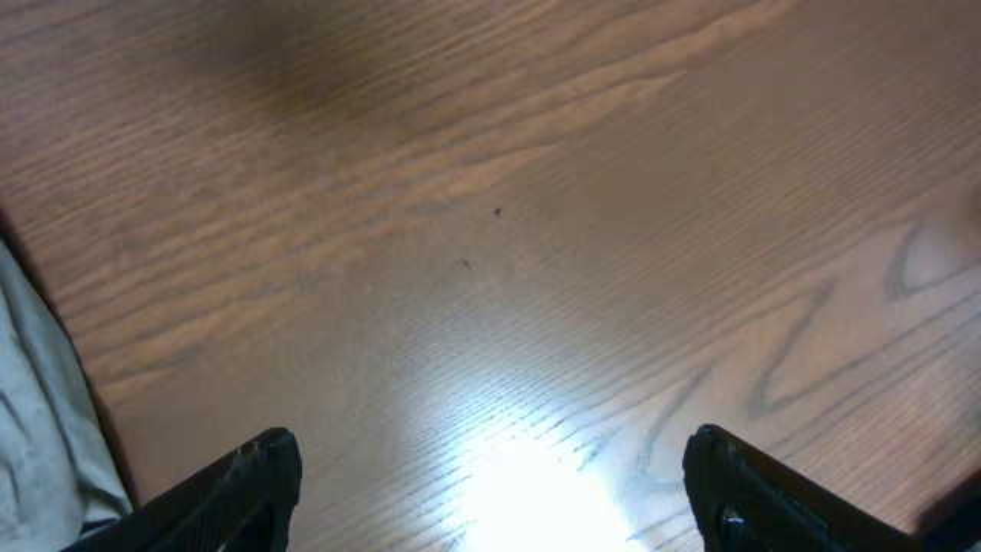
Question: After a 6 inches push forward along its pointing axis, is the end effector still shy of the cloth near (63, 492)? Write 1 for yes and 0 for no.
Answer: 0

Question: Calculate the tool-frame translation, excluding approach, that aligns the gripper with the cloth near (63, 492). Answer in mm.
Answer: 211 millimetres to the left, 130 millimetres down

